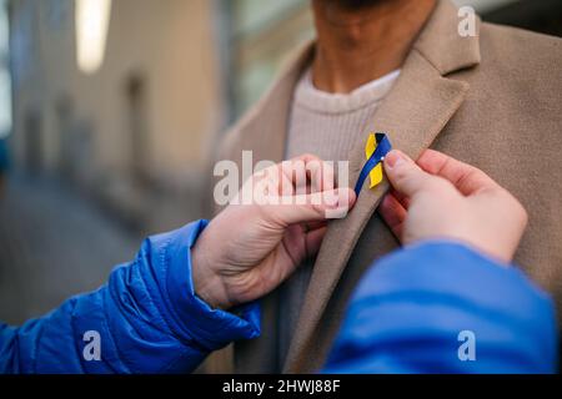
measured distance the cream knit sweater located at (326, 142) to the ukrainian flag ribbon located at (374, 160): 124 millimeters
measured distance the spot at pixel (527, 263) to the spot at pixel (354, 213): 130 millimeters
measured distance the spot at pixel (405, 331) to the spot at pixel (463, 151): 200 millimeters
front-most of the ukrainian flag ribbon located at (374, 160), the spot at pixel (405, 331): the spot at pixel (405, 331)
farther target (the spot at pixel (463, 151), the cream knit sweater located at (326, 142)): the cream knit sweater located at (326, 142)
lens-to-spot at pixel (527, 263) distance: 536 millimeters
